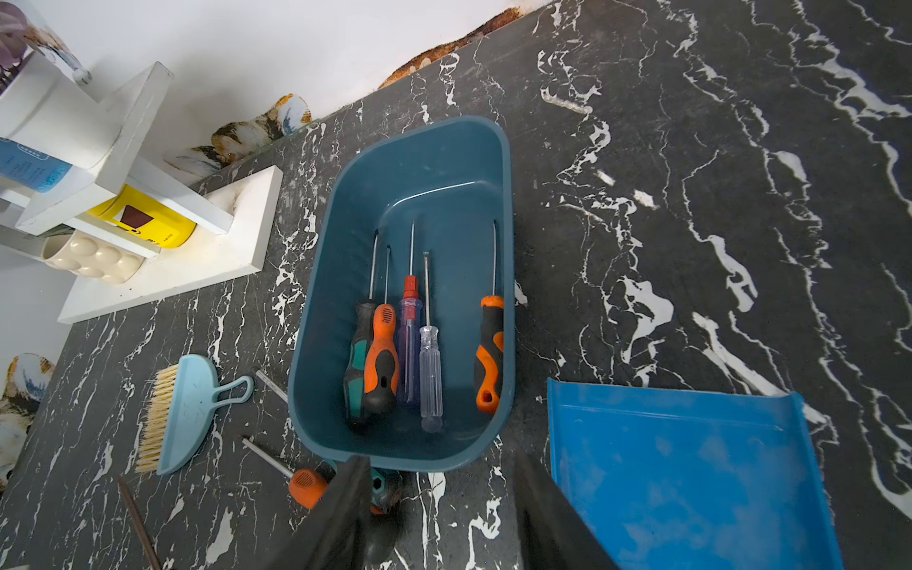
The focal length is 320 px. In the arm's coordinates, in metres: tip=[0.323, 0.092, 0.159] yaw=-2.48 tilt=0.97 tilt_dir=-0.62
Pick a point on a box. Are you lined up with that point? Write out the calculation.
Box: at (419, 163)
Spot straight below the gripper: (527, 463)
Gap right in the image ~ -0.069 m
Gap up in the image ~ 0.241 m
Image right, in the arm's axes = (cos(yaw), sin(yaw)) = (cos(-2.48), sin(-2.48)) = (-0.789, -0.614)
Image up, in the arm's axes = (-sin(yaw), cos(yaw)) = (0.614, -0.789)
Move = gap right * image right + gap up * image up = -0.069 * (-0.789, -0.614) + 0.241 * (0.614, -0.789) = (0.202, -0.148) m
Target = tip + move = (0.323, 0.092) + (0.202, -0.148) = (0.525, -0.056) m
Length of the move = sqrt(0.202**2 + (-0.148)**2) = 0.250 m
Lined up (within 0.02 m)? 0.250 >= 0.02, so no
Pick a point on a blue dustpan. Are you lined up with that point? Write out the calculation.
Blue dustpan: at (680, 469)
Spot straight below the gripper: (527, 463)
Gap right in the image ~ 0.087 m
Gap up in the image ~ -0.003 m
Image right, in the arm's axes = (cos(yaw), sin(yaw)) = (cos(-2.48), sin(-2.48)) = (-0.789, -0.614)
Image up, in the arm's axes = (-sin(yaw), cos(yaw)) = (0.614, -0.789)
Move = gap right * image right + gap up * image up = 0.087 * (-0.789, -0.614) + (-0.003) * (0.614, -0.789) = (-0.070, -0.051) m
Target = tip + move = (0.323, 0.092) + (-0.070, -0.051) = (0.253, 0.041) m
Length of the move = sqrt((-0.070)**2 + (-0.051)**2) = 0.087 m
Lined up (within 0.02 m)? 0.087 >= 0.02, so no
